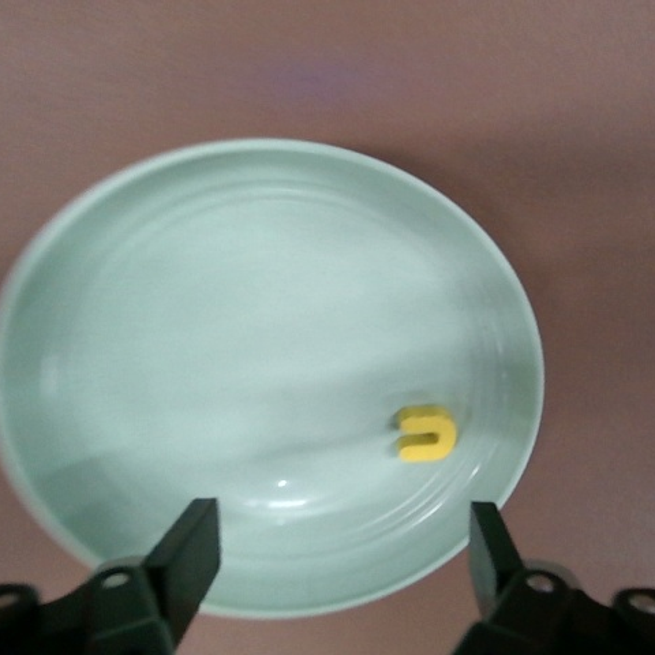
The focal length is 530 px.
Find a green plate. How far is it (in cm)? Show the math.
Location: (217, 274)
Edges: (12, 273), (519, 479)
Apparent span = √((519 − 12)² + (479 − 273)²) = 547 px
Real span ≈ 19.7 cm
Depth = focal length × real span ÷ apparent span = 530 × 19.7 ÷ 547 = 19.1 cm
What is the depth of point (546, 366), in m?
0.230
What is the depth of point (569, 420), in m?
0.242
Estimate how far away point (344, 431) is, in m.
0.227
